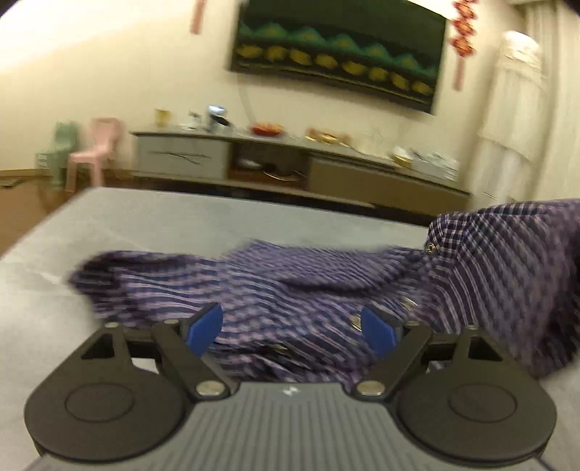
estimated 3D distance, pixel [415, 89] to pixel [473, 91] - 0.57 meters
farther object (pixel [398, 159] | pixel [310, 67]) - pixel [398, 159]
depth reading for pixel [412, 212] - 1.66 meters
pixel [415, 89] depth - 1.42 meters
pixel [122, 175] camera depth - 1.60 meters
line length pixel [398, 159] to pixel [412, 212] - 0.36 meters
depth of pixel [455, 157] - 1.73 meters
